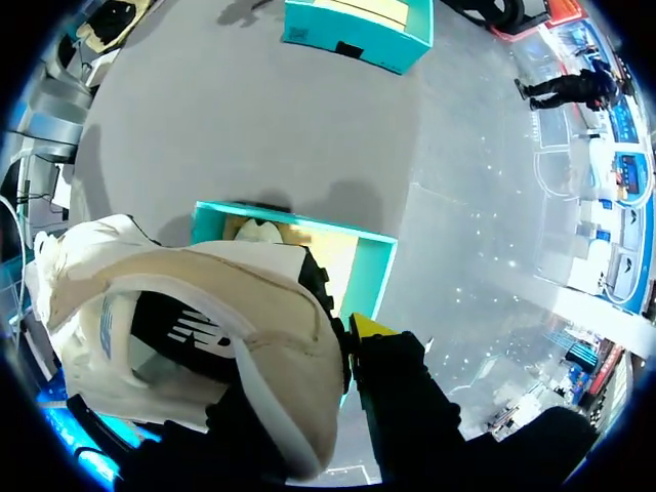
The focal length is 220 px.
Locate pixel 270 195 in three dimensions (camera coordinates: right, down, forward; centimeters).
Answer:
(-12.2, -7.9, 40.7)

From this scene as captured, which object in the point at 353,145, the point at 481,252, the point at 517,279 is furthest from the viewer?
the point at 517,279

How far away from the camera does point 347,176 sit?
0.429 metres

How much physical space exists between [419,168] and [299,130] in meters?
0.277

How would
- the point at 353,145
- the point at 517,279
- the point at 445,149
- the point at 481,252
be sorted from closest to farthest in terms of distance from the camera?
1. the point at 353,145
2. the point at 445,149
3. the point at 481,252
4. the point at 517,279

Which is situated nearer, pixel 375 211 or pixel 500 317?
pixel 375 211

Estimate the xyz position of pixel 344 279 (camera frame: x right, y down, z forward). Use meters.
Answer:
(0.025, 0.091, 0.452)

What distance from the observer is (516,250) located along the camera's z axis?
57.0 centimetres

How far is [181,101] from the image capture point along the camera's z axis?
33.0 cm

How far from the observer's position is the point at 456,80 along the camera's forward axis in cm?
43.7

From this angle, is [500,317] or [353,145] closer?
[353,145]

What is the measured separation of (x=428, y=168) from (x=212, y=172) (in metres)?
0.475

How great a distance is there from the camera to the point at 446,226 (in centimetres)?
49.1

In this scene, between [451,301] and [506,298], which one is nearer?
[451,301]

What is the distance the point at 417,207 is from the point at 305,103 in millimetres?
336

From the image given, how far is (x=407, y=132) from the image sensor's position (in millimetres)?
437

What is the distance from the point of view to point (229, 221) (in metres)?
0.389

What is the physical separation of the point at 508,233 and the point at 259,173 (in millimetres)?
750

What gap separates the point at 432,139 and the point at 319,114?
273mm

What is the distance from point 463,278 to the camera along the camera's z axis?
53.0cm

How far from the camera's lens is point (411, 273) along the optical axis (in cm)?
49.1

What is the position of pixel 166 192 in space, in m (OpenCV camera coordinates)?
(-0.355, -0.094, 0.359)

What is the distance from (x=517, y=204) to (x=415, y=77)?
52.9 centimetres
